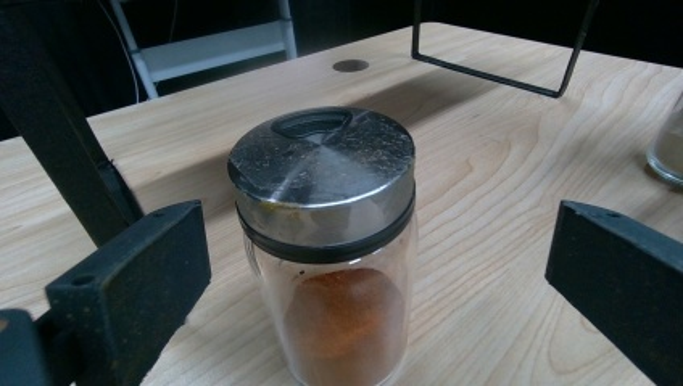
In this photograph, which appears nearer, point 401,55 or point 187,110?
point 187,110

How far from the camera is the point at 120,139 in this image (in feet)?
1.493

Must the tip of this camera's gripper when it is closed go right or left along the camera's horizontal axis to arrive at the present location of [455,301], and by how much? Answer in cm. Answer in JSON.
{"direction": "right", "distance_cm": 6.5}

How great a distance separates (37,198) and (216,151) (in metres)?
0.184

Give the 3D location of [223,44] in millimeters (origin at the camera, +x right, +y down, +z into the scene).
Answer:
(-460, -583, 1355)

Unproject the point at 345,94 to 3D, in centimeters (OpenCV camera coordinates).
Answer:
(0.6, -14.8, 51.8)

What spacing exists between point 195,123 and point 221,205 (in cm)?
20.4

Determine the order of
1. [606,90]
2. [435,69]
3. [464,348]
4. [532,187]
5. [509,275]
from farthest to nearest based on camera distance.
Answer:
[435,69] > [606,90] > [532,187] > [509,275] > [464,348]

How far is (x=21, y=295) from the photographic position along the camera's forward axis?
0.259m

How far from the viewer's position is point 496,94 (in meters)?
0.477

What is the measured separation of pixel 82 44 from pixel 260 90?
140.3 cm

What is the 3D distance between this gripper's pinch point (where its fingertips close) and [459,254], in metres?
0.171

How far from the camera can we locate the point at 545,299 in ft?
0.735

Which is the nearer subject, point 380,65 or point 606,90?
point 606,90

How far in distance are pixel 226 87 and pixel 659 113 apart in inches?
23.39

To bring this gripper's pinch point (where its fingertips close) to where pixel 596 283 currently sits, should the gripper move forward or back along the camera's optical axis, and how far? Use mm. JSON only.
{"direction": "back", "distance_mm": 35}

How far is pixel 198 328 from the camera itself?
0.740ft

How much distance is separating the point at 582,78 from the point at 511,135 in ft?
0.713

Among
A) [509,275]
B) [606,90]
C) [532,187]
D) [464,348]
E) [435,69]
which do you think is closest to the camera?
[464,348]

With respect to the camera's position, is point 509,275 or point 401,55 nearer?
point 509,275

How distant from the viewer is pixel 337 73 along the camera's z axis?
593 millimetres

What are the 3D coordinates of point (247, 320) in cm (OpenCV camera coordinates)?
(-6.2, 8.3, 22.9)

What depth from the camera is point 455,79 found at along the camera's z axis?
20.85 inches

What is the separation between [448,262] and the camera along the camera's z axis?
0.835ft

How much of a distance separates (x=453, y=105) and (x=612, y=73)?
258 millimetres

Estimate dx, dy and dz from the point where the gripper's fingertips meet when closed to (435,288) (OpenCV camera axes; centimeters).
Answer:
(5.5, 5.7, 12.4)

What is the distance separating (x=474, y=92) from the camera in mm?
489
